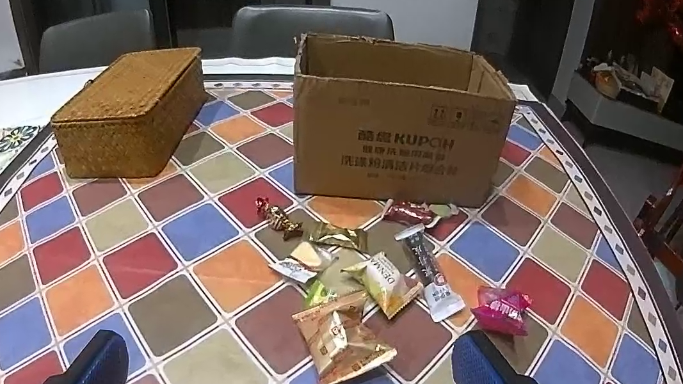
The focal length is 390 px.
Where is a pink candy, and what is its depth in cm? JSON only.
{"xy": [502, 310], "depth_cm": 29.4}
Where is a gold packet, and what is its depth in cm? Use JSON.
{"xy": [388, 287], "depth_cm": 33.0}
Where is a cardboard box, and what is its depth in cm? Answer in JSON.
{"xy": [392, 120], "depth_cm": 37.2}
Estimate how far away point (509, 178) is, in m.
0.489
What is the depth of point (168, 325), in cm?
33.1
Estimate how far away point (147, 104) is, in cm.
45.1
